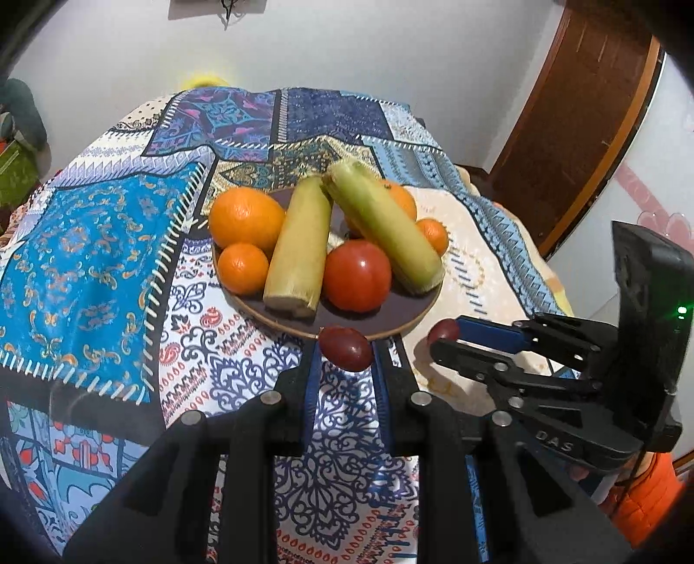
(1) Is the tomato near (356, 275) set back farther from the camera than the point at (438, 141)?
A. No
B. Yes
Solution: A
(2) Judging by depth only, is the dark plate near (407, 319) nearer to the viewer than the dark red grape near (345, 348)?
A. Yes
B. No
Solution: B
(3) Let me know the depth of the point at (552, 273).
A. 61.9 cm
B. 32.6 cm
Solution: B
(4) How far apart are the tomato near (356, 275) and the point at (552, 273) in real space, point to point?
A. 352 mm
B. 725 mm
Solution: A
